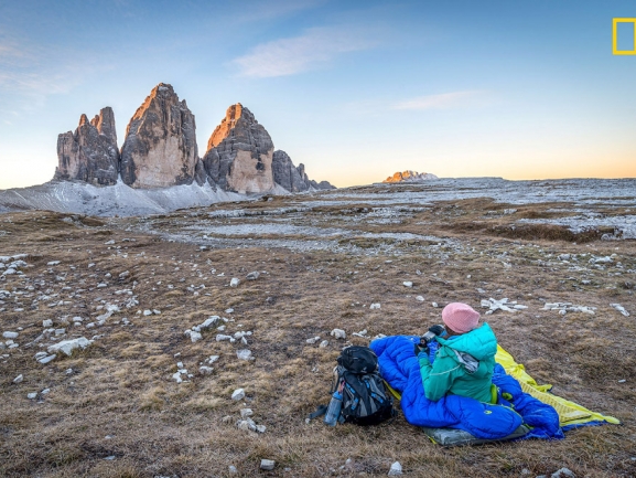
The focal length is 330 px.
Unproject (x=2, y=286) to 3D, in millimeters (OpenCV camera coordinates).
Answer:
(-11412, 1726, 11534)

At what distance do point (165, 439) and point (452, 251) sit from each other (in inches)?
648

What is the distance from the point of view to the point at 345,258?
54.9 ft

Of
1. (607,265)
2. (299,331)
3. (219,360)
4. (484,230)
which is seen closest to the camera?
(219,360)

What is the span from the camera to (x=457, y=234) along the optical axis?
24413mm

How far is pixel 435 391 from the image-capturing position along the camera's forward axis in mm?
5031

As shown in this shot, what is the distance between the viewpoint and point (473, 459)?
14.1 ft

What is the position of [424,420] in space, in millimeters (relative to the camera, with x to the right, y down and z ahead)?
(1549, 2641, 4951)

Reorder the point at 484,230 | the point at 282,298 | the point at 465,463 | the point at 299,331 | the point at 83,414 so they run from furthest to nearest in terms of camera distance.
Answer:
the point at 484,230
the point at 282,298
the point at 299,331
the point at 83,414
the point at 465,463

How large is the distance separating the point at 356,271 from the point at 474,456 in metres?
10.1

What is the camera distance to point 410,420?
201 inches

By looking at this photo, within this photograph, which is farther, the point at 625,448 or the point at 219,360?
the point at 219,360

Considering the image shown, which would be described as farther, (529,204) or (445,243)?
(529,204)

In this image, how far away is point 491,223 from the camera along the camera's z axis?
86.6 feet

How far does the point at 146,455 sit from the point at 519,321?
883cm

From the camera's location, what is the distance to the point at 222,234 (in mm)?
29208

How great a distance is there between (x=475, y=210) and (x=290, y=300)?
36209mm

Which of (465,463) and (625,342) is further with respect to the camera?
(625,342)

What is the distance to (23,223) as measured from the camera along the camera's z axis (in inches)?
1345

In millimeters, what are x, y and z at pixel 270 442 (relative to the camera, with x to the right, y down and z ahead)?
(-667, 2829, 4622)

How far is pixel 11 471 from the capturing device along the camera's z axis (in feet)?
12.4

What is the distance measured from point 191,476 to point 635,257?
18830 mm

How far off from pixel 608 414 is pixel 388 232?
2152cm
